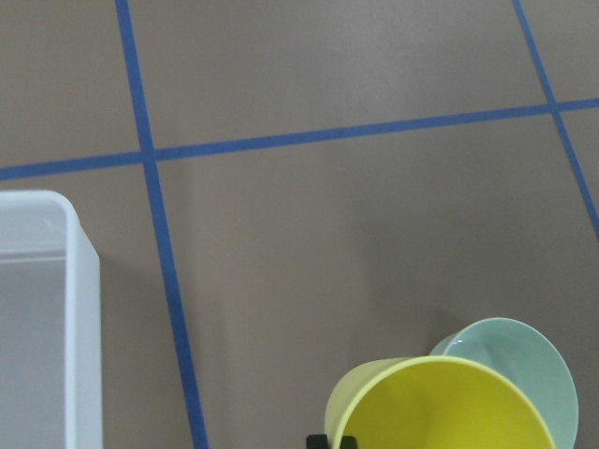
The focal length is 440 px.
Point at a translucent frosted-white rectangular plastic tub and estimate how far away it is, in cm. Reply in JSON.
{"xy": [51, 369], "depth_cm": 29.0}
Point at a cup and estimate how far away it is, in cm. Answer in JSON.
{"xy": [429, 401], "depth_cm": 21.6}
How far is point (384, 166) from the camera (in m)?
0.38
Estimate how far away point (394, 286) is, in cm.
35.9
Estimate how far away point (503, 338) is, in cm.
35.2
